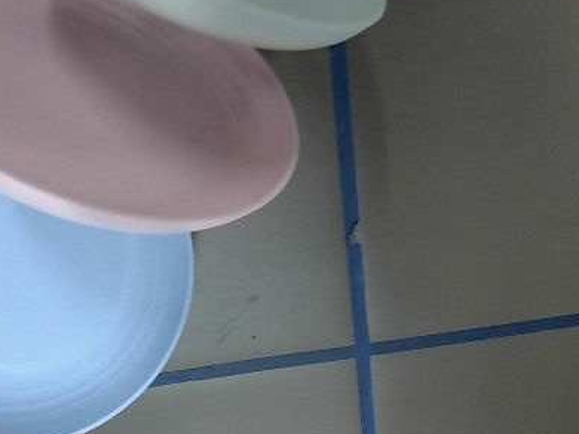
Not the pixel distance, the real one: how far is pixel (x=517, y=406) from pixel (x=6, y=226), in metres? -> 0.376m.
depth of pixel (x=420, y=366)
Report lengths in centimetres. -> 48.4cm.
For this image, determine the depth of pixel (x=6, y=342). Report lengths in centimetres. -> 39.1cm.
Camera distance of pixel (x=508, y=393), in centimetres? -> 50.2cm.
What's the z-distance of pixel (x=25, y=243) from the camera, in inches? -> 15.3in.
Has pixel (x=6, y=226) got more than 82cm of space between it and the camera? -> No.
